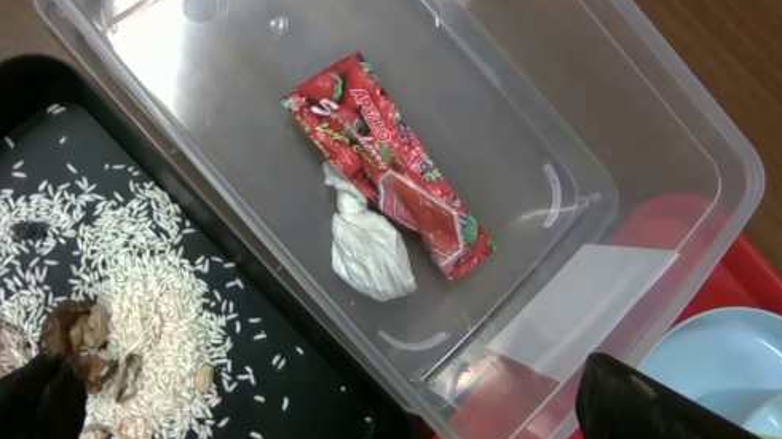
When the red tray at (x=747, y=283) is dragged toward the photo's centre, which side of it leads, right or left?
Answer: left
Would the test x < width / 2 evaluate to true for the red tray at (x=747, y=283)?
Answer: no
